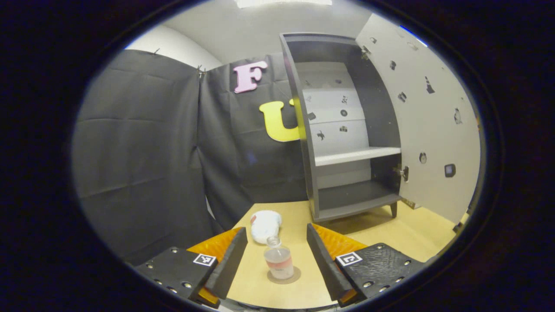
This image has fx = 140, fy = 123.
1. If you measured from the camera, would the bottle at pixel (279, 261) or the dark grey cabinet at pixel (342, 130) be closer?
The bottle sits closer.
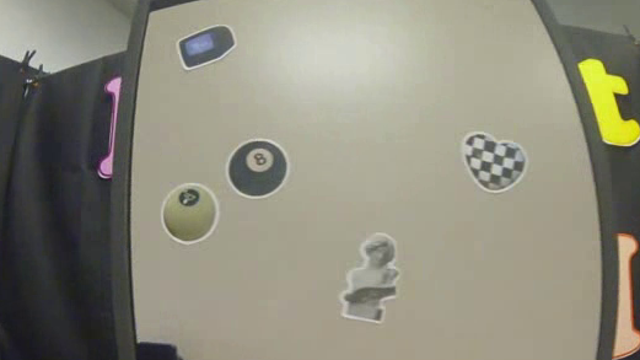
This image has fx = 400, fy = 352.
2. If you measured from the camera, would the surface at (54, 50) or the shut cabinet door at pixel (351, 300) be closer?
The shut cabinet door at pixel (351, 300) sits closer.
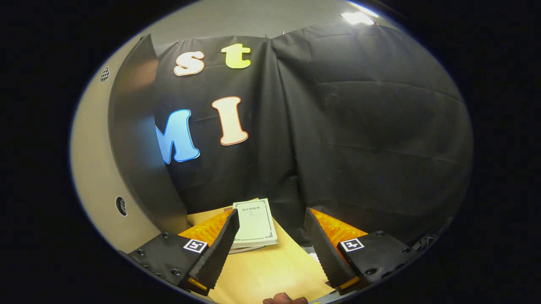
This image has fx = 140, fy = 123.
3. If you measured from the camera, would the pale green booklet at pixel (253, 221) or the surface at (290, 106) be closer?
The pale green booklet at pixel (253, 221) sits closer.
